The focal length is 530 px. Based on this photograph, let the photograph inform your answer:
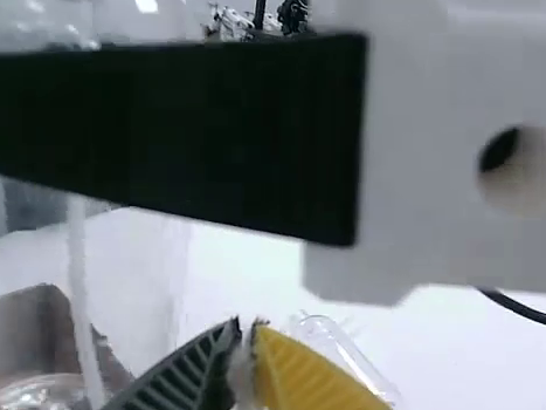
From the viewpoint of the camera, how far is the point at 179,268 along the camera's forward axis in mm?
525

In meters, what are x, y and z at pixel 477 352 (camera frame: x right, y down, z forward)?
(0.179, 0.128, 0.457)

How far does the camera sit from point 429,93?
6.2 cm

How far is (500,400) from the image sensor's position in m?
0.40

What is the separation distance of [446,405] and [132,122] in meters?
0.38

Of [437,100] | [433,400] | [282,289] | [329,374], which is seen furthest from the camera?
[282,289]

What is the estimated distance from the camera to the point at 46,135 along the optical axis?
89 mm

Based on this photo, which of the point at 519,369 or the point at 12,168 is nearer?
the point at 12,168

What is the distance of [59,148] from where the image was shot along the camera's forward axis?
8.8 centimetres

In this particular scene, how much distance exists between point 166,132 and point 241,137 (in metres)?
0.01

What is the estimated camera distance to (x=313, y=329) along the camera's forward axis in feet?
1.49

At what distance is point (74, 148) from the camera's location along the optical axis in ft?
0.28

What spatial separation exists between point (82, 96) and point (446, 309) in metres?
0.49

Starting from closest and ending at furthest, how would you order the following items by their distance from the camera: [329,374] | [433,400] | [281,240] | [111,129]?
[111,129]
[329,374]
[433,400]
[281,240]

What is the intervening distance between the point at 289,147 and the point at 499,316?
0.51 meters

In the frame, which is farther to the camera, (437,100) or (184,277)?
(184,277)

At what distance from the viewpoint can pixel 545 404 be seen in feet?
1.32

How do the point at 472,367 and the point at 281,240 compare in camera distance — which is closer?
the point at 472,367

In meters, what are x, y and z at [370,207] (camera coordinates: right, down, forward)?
(0.013, 0.000, 0.068)

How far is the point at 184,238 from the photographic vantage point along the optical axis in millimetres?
588

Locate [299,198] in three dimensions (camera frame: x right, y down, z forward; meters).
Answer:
(0.004, -0.001, 0.070)

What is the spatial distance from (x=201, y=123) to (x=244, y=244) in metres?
0.52

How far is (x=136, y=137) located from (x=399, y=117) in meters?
0.04
